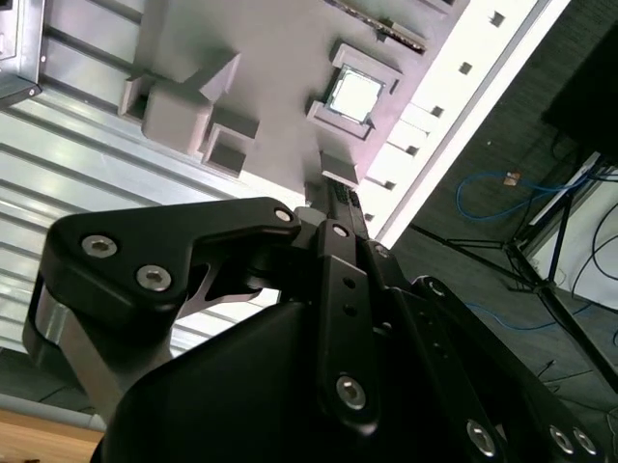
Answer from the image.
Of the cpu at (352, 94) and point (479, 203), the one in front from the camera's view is the cpu at (352, 94).
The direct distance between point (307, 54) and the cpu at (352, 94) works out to 1.9 in.
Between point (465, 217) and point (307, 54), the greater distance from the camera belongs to point (465, 217).
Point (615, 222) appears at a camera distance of 48.5 in.
